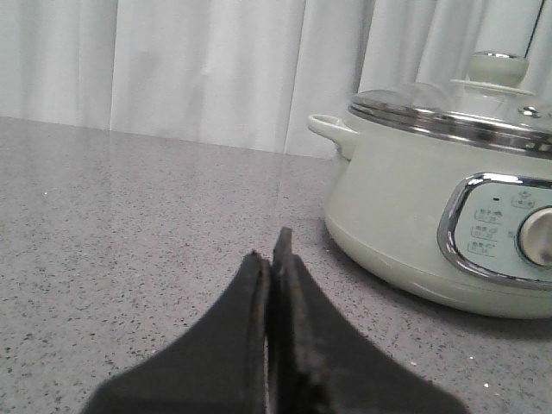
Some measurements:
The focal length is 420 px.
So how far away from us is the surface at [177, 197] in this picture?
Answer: 19.1 in.
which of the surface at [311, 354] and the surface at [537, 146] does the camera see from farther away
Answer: The surface at [537, 146] is further away.
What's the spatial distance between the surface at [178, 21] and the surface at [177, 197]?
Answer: Best guess: 14.4 in.
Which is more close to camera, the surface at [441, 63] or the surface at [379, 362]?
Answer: Closer: the surface at [379, 362]
